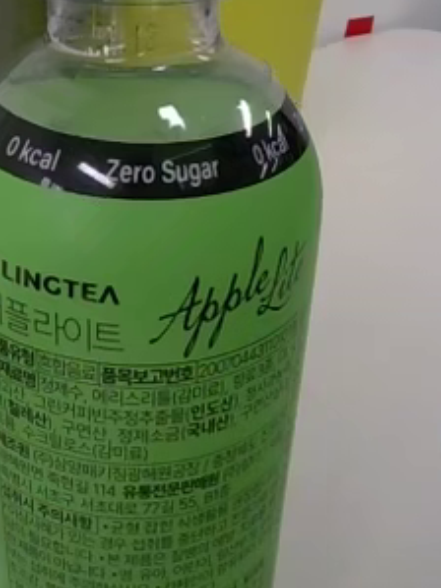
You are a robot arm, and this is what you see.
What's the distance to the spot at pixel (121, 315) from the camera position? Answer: It's roughly 10.7 centimeters from the lens.
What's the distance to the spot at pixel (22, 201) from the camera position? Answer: It's roughly 10.3 centimeters from the lens.
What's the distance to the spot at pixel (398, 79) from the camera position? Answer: It's roughly 66.8 centimeters from the lens.
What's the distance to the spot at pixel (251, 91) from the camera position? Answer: It's roughly 11.2 centimeters from the lens.
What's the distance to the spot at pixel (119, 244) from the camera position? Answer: It's roughly 10.2 centimeters from the lens.
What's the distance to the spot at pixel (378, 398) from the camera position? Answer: It's roughly 31.8 centimeters from the lens.
